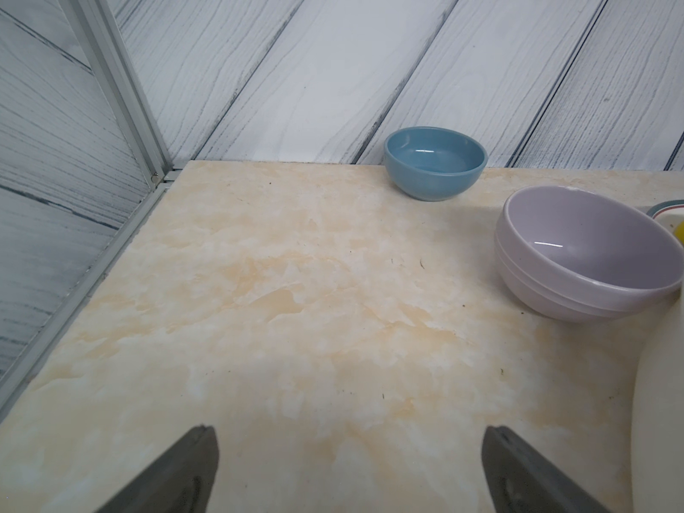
The lilac bowl at (586, 257) is located 26.8 cm from the end effector's fingertips.
The blue bowl at (435, 162) is located 36.2 cm from the end effector's fingertips.
